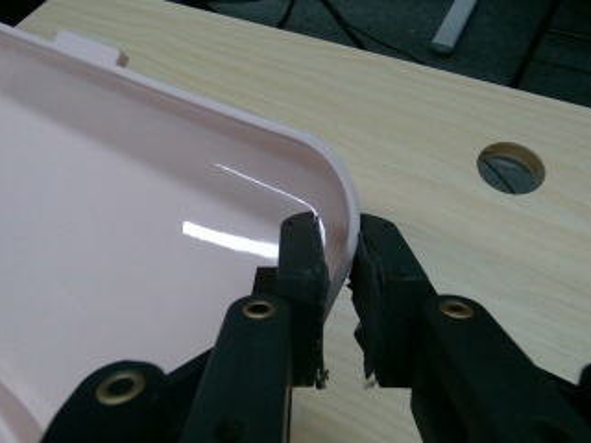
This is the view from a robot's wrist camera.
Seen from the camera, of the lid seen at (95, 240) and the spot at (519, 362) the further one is the lid seen at (95, 240).
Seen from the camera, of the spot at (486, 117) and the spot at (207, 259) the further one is the spot at (486, 117).
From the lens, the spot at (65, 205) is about 17.1 centimeters away.
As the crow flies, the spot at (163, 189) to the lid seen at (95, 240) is 3.6 centimeters.
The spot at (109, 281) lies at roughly 16.1 centimeters from the camera.
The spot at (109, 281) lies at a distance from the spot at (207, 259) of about 4.3 centimeters.
